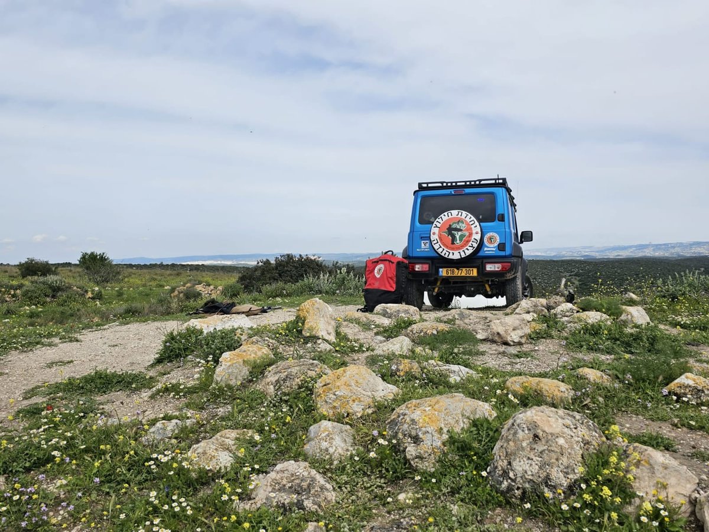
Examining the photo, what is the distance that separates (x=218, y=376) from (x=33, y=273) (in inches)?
1197

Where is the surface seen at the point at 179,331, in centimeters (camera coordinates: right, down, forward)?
(-289, 109, 748)

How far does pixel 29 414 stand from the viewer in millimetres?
5160

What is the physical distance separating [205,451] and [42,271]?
3171 cm

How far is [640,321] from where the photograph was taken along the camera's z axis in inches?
327

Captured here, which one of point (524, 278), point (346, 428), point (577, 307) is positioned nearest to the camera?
point (346, 428)

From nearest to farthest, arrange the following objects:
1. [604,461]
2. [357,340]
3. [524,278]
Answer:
[604,461]
[357,340]
[524,278]

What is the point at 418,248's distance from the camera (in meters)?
10.8

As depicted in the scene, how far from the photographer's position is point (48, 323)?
40.1ft

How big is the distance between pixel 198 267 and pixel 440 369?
5795cm

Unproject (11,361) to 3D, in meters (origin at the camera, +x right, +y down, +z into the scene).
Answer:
(-5.83, 1.62, 7.71)

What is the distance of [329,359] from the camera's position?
6.27m

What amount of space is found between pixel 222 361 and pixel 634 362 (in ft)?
17.0

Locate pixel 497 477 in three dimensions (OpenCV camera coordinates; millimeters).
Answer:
(1050, 1555, 3338)

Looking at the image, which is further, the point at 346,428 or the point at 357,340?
the point at 357,340

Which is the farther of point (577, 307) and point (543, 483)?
point (577, 307)

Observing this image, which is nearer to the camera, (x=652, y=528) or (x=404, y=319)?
(x=652, y=528)

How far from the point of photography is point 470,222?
10.2 m

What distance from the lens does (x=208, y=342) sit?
7082mm

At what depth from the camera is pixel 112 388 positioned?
19.9ft

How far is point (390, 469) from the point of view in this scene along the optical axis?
3.70 metres

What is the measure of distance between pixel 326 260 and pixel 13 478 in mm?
22093

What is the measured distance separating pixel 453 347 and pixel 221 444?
392 centimetres
